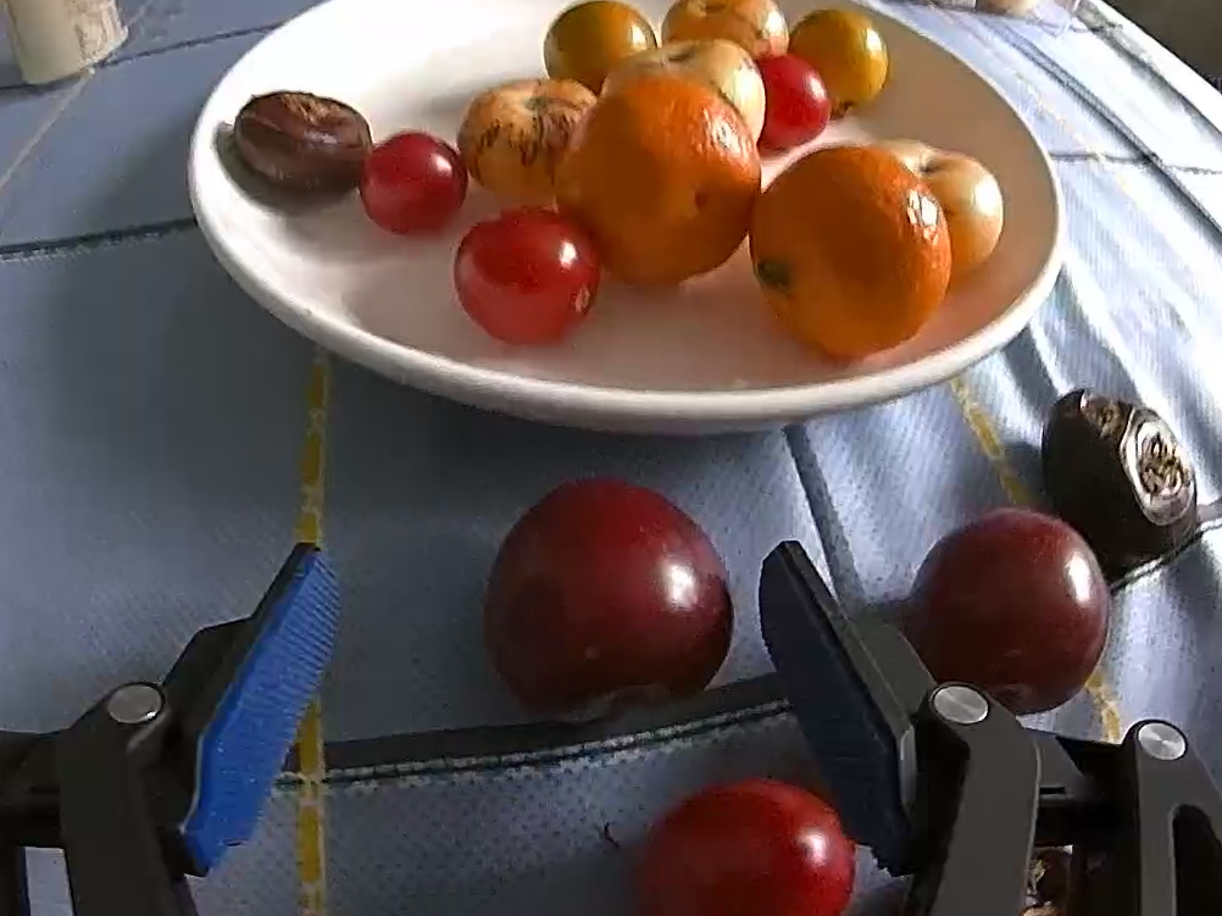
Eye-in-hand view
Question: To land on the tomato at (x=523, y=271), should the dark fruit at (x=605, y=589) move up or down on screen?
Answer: up

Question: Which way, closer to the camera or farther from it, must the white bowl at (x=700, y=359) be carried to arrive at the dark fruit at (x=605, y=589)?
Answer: closer

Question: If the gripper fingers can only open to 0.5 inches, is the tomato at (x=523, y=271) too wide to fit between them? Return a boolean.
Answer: true

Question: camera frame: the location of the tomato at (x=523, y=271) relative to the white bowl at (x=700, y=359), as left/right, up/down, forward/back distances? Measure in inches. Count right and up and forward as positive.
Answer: (-1.5, 0.7, -0.5)

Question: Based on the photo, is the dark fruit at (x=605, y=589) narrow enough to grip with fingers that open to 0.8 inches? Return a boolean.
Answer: false

